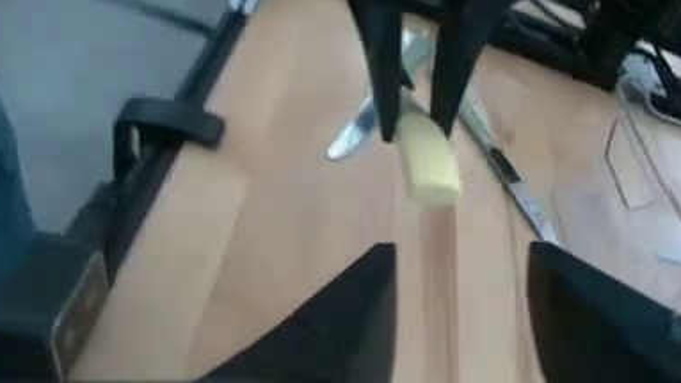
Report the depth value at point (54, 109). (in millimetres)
1360 mm
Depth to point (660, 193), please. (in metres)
0.496 m
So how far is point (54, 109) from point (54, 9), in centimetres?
37.7 cm
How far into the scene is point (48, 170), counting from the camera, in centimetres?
125.5 cm
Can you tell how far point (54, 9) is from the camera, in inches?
62.0 in
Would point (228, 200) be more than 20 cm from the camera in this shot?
Yes
